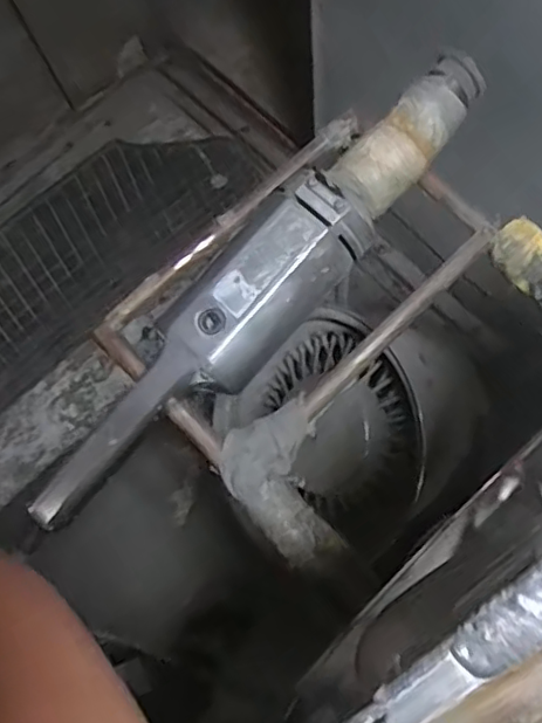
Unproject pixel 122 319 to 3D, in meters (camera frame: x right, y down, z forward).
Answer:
(-0.128, -0.037, 0.599)

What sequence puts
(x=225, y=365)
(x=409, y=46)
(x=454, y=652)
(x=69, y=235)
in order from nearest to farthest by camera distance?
1. (x=454, y=652)
2. (x=225, y=365)
3. (x=409, y=46)
4. (x=69, y=235)

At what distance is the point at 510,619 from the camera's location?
0.153 metres

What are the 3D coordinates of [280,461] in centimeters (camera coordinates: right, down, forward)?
(0.8, 7.8, 53.7)

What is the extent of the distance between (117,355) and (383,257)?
794mm

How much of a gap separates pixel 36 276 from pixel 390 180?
0.986 meters

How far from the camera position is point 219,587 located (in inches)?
45.04

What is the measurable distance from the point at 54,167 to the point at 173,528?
80.5 cm

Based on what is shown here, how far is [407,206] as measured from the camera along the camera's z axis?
1096 millimetres

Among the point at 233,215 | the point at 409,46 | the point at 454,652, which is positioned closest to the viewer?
the point at 454,652

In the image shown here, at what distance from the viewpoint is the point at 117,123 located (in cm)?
146.1

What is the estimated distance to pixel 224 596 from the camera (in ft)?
3.736

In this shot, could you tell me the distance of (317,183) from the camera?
0.523 m

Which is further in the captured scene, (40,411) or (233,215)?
(40,411)

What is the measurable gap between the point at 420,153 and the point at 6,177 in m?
1.099

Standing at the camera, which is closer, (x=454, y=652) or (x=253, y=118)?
(x=454, y=652)

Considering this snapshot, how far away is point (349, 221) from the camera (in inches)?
20.64

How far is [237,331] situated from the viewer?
20.79 inches

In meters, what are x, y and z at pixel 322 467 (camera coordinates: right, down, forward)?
(0.072, 0.145, 0.944)

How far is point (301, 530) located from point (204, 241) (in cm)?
26.3

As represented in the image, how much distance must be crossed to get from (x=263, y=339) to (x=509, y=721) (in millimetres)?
385

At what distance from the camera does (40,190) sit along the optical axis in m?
1.441

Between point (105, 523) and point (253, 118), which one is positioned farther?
point (253, 118)
